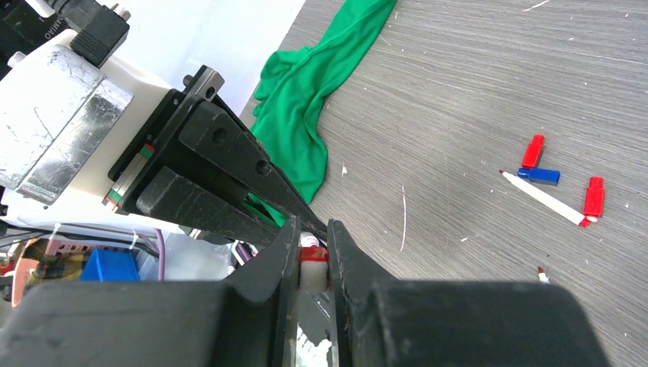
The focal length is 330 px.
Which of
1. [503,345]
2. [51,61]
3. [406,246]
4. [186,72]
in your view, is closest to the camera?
[503,345]

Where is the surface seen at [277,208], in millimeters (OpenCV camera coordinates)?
(-24, 12, 185)

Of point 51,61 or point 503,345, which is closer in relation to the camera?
point 503,345

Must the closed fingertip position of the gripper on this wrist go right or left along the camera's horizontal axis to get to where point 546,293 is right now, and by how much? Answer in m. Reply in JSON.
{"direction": "right", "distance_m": 0.026}

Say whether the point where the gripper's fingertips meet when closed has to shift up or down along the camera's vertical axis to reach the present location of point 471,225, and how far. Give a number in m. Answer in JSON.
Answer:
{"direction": "down", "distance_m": 0.022}

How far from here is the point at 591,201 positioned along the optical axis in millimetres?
278

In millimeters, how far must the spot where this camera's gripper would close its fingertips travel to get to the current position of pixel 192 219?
57

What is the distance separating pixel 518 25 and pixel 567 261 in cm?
26.0

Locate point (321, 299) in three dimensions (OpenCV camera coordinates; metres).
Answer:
(0.002, 0.147, 0.435)

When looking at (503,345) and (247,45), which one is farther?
(247,45)

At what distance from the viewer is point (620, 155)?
28.3 centimetres

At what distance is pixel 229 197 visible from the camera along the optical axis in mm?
170

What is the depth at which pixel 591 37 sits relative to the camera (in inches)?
12.59

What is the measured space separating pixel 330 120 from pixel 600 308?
386 mm

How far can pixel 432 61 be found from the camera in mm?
427

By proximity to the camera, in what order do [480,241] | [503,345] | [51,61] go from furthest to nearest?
[480,241] → [51,61] → [503,345]

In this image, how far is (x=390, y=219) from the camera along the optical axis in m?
0.406

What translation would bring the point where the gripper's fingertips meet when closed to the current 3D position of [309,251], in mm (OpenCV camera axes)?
(-1, 6, -26)

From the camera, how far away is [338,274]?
0.085 meters

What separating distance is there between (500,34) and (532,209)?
210mm

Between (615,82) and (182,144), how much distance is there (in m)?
0.372

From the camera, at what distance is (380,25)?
0.494 m

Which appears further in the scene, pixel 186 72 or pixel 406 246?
pixel 186 72

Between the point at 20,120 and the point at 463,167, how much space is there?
1.206 feet

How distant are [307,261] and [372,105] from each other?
39.0 centimetres

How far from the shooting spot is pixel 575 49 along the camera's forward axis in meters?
0.326

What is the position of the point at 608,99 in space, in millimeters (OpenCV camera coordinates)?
(263, -81, 298)
